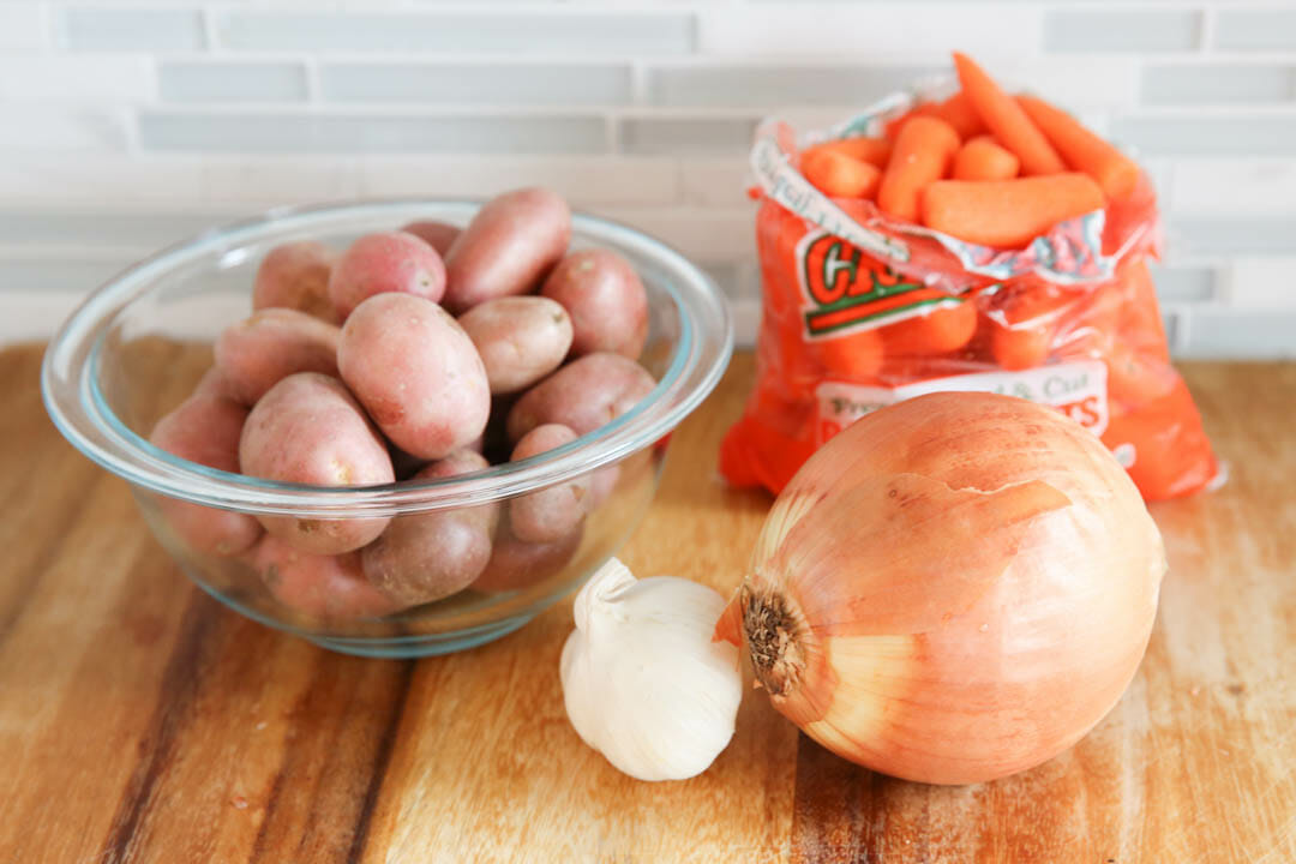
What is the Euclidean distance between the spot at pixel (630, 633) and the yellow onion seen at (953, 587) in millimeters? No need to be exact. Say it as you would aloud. One hundred five millimetres.
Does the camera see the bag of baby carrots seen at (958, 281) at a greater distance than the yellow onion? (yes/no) Yes.
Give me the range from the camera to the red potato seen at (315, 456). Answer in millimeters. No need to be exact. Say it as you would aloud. Five hundred ninety-three millimetres.
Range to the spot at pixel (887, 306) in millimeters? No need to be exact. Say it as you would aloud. Six hundred eighty millimetres.
